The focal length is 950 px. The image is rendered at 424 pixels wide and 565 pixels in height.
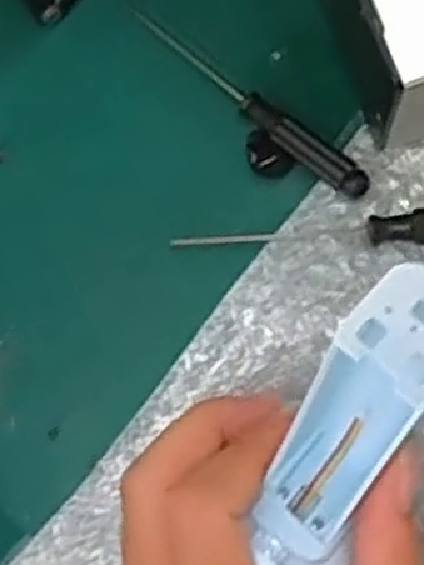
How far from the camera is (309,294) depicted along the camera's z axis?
1.166 feet

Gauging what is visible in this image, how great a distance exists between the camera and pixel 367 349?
0.212 m

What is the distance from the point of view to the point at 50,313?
1.231 feet

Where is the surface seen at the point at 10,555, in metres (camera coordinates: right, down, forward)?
(-0.070, 0.094, 0.358)

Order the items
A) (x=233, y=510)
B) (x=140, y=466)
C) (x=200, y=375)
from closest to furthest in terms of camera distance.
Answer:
(x=233, y=510)
(x=140, y=466)
(x=200, y=375)

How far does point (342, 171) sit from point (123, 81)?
99 mm

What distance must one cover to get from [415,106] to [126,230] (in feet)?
0.410

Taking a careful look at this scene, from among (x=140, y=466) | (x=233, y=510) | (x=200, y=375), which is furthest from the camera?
(x=200, y=375)

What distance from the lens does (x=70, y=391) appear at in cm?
37.0

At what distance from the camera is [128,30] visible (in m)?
0.386

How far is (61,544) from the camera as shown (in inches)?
14.06

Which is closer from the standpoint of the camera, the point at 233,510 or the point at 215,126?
the point at 233,510

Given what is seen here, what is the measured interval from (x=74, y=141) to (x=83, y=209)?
28 millimetres

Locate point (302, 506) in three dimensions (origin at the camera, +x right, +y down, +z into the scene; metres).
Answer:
(0.027, 0.065, 0.289)

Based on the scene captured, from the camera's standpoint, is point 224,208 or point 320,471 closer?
point 320,471

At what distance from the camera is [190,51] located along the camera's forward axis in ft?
1.257

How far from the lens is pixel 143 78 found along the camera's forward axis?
1.262 feet

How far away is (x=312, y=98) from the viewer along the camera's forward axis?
1.234 feet

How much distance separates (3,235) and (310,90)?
0.135m

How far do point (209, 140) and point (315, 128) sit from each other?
0.043 m

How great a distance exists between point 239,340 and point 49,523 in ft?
0.303

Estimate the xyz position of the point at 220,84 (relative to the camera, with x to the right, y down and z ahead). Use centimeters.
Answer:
(0.3, -8.0, 37.8)
